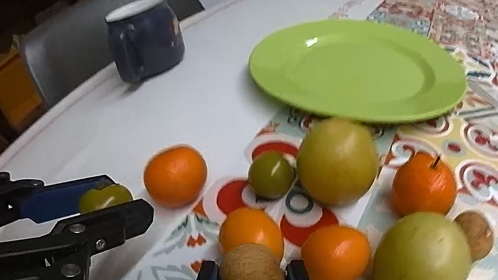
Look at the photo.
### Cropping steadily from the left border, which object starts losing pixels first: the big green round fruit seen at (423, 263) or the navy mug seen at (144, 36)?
The navy mug.

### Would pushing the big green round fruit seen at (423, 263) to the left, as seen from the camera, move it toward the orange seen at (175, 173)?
Yes.

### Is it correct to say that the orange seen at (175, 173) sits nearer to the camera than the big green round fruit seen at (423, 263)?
No.

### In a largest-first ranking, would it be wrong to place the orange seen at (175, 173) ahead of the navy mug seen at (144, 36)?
Yes.

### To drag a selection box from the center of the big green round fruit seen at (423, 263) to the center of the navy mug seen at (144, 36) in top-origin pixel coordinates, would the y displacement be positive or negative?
Negative.

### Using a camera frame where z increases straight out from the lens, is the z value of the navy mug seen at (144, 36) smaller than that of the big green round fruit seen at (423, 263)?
No.

